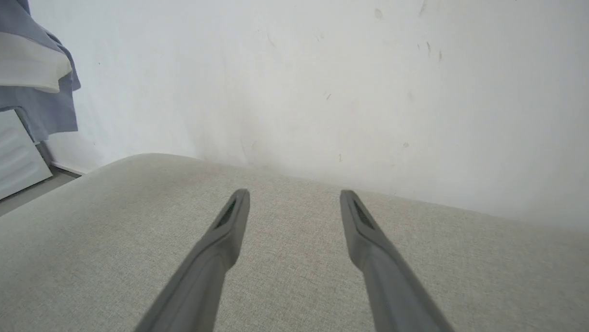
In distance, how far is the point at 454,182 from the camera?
0.43 m

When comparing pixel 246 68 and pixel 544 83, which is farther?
pixel 246 68

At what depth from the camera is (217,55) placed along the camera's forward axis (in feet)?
1.75

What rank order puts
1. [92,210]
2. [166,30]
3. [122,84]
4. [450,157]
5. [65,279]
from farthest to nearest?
[122,84] > [166,30] > [450,157] > [92,210] > [65,279]

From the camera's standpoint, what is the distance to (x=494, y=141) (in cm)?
37.5

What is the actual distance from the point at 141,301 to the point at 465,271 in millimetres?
320

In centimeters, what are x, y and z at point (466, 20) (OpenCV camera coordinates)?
(23.9, -20.3, 32.1)

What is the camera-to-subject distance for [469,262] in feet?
0.82

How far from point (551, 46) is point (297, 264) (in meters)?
0.43

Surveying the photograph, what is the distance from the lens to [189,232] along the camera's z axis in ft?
0.99

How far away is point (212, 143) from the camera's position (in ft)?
2.23

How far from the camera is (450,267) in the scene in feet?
0.80

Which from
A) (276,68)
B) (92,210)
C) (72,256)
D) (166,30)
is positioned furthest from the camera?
(166,30)

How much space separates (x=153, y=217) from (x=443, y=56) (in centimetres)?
48.6

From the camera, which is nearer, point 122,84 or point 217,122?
point 217,122

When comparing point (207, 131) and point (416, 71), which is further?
point (207, 131)

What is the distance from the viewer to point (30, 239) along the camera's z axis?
0.31 m

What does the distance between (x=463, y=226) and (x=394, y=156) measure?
18.6 centimetres

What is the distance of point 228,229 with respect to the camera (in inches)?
3.40

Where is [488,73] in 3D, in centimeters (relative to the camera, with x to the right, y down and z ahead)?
(28.3, -13.5, 33.8)

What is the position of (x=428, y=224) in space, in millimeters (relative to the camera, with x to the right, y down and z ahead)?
(175, 76, 307)

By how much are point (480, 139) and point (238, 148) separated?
1.712 feet

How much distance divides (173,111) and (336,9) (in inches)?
20.72
